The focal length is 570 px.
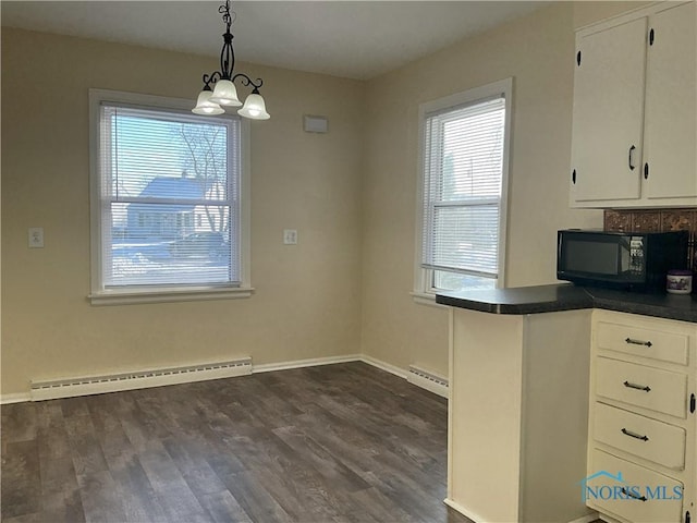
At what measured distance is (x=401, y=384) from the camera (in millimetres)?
4348

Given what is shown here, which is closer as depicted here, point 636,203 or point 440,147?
point 636,203

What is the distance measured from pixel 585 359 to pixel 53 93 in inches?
144

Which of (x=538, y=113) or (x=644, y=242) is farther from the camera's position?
(x=538, y=113)

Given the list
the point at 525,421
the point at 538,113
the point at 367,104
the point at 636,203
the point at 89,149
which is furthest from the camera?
the point at 367,104

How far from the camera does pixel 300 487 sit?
2637 millimetres

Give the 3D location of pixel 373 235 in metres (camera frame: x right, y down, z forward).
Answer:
(0.21, -0.22, 4.96)

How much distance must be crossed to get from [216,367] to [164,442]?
1.32 m

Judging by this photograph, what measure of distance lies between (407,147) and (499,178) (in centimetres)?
102

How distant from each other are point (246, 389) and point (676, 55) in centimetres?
330

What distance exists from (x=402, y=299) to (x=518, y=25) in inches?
85.1

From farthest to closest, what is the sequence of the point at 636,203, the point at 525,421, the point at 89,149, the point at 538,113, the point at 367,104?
the point at 367,104 > the point at 89,149 > the point at 538,113 > the point at 636,203 > the point at 525,421

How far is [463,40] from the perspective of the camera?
3846mm

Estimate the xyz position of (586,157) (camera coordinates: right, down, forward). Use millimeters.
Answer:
(1156, -505, 2773)

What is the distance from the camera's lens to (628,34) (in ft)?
8.36

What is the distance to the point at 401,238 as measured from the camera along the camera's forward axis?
15.1 feet

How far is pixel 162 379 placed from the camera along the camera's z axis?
14.0 feet

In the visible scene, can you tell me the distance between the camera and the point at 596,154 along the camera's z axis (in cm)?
272

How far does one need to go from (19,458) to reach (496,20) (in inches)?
142

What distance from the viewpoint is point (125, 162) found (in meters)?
4.09

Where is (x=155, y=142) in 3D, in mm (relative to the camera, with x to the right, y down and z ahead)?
(-1417, -874, 4184)

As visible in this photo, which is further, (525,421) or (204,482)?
(204,482)

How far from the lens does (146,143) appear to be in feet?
13.6
